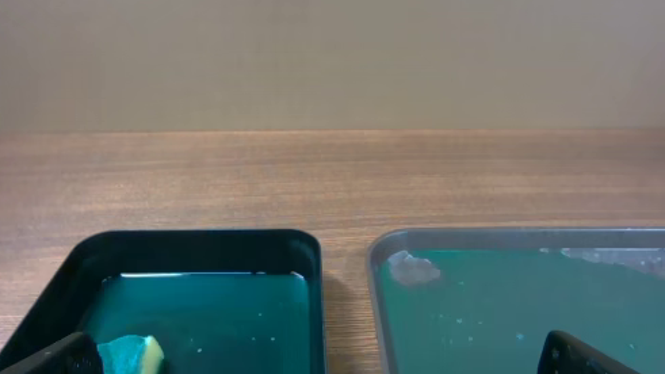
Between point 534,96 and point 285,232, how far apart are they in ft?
1.47

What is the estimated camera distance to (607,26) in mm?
571

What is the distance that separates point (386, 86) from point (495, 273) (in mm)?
313

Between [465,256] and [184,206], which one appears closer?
[465,256]

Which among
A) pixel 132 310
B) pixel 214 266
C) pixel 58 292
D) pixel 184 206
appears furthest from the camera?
pixel 184 206

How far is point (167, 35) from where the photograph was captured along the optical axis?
539mm

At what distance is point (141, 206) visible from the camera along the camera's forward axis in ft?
1.46

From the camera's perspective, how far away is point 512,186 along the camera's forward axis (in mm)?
494

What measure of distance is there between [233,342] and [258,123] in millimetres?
367

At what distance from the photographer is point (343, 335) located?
1.013ft

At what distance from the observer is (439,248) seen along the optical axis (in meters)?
0.39

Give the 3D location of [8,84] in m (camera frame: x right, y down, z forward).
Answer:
(-0.417, -0.132, 0.556)

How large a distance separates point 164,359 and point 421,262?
21.5 cm

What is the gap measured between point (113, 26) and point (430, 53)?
394 millimetres

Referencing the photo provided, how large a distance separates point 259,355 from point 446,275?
164 mm

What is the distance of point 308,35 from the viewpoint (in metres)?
0.55

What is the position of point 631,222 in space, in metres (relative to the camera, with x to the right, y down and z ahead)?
(0.297, 0.036, 0.438)

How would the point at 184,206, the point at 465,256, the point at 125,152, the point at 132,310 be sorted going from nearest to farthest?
the point at 132,310 → the point at 465,256 → the point at 184,206 → the point at 125,152

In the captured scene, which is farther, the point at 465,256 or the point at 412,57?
the point at 412,57

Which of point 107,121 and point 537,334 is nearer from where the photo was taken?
point 537,334

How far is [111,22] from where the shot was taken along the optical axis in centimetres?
52.6

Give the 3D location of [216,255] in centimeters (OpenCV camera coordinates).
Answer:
(-9.4, 5.5, 35.0)

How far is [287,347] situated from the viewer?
297 mm
